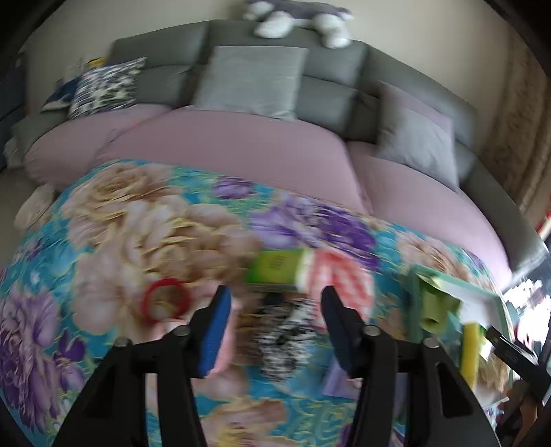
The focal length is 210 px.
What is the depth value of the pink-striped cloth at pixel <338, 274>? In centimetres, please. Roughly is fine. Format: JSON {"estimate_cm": 21}
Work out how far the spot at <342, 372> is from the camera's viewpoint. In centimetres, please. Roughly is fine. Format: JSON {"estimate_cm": 15}
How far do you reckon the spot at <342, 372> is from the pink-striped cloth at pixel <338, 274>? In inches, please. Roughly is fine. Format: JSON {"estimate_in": 4}
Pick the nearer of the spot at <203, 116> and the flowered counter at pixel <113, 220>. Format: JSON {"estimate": "flowered counter at pixel <113, 220>"}
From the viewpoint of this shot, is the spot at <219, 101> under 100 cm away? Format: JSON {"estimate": true}
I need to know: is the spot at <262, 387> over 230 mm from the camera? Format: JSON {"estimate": false}
